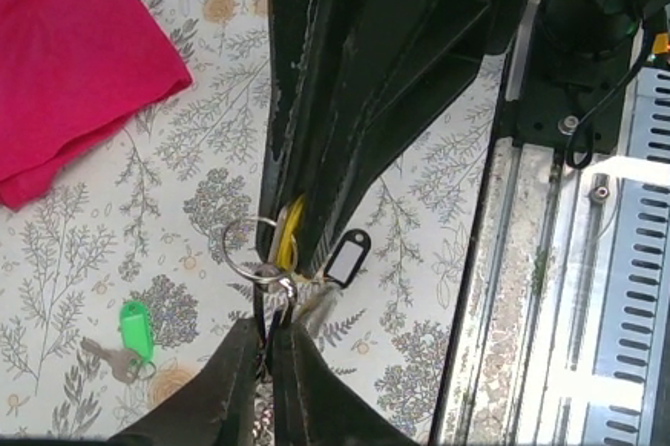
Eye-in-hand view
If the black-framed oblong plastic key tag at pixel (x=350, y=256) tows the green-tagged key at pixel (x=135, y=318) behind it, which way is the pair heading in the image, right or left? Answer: Right
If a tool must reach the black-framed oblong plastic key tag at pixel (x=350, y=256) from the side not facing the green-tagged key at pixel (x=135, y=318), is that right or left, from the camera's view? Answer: Right
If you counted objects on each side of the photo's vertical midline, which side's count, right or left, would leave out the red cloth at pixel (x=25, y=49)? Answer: Right
